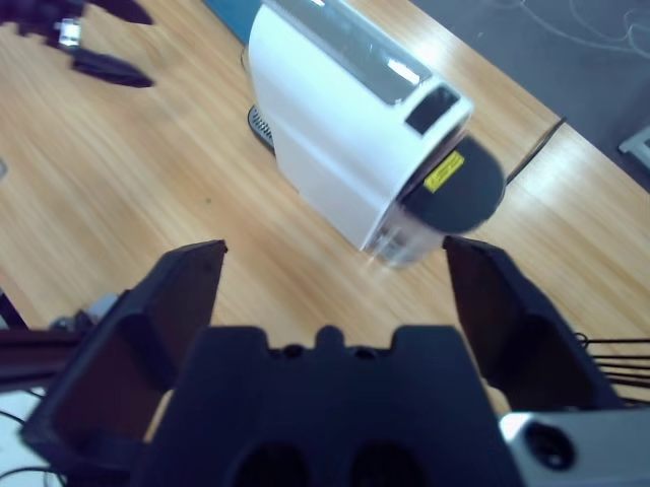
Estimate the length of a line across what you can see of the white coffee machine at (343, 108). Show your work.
True span ≈ 25.9 cm
Edges: (254, 25), (470, 228)
Span in pixels = √((470 - 254)² + (228 - 25)²) = 296 px
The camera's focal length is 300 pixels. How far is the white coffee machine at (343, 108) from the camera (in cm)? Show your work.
Distance from the camera = focal length · true span / span in pixels = 300 · 25.9 / 296 = 26.2 cm
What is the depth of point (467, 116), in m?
0.25
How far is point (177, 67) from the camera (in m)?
0.48
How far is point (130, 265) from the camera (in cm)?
40.4
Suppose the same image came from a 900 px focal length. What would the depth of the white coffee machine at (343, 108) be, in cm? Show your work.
Distance from the camera = focal length · true span / span in pixels = 900 · 25.9 / 296 = 78.8 cm
